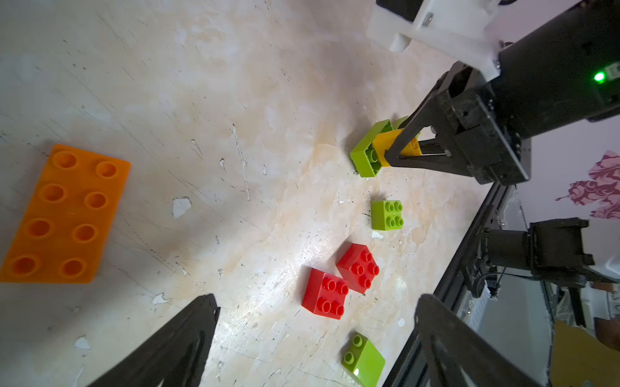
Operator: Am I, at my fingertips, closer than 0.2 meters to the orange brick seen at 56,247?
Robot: Yes.
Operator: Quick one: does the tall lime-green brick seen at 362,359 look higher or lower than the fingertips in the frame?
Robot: The tall lime-green brick seen at 362,359 is lower in the frame.
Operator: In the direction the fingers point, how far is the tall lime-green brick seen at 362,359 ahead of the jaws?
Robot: It's 0.052 meters.
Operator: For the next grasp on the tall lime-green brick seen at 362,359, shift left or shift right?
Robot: Easy: right.
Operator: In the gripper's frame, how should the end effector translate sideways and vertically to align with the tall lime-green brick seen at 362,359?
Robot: Move the gripper 0.048 meters right and 0.146 meters down.
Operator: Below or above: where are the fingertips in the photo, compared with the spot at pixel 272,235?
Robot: The fingertips appear below the spot at pixel 272,235 in the photo.
